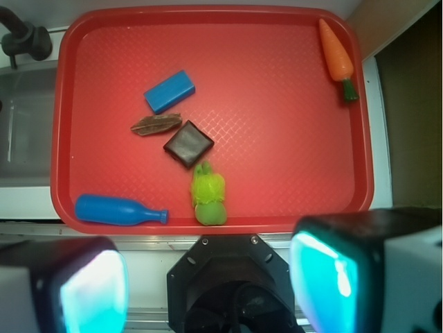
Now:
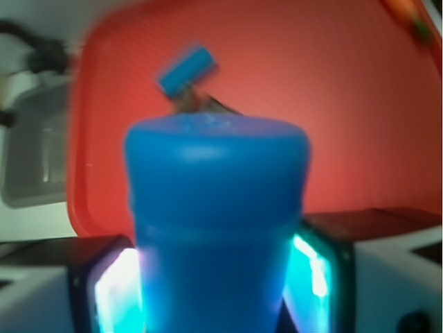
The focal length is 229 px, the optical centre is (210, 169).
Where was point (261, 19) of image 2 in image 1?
[228, 75]
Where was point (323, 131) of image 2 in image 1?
[260, 165]
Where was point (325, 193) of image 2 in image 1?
[257, 206]
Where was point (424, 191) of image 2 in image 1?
[316, 210]
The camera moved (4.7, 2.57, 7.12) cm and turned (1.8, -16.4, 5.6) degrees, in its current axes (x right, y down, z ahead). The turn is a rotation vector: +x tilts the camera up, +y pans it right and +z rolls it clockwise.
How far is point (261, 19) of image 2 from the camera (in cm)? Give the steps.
Match in image 1: (228, 75)
Lens distortion: too large to triangulate
Estimated depth ≈ 21.7 cm
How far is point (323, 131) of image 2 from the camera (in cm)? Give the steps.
Match in image 1: (260, 165)
Lens distortion: small
Without the rotation = (260, 165) rotated by (-1.8, 16.4, -5.6) degrees = (335, 163)
Parallax in y = 163 − 131 = 32 px
Pixels from centre = 163 − 169 = -6 px
Depth = (focal length × move down − pixels from centre × move ahead) / parallax = (229 × 2.57 − (-6) × 7.12) / 32 = (588.53 − (-42.72)) / 32 = 631.25 / 32 = 19.7 cm
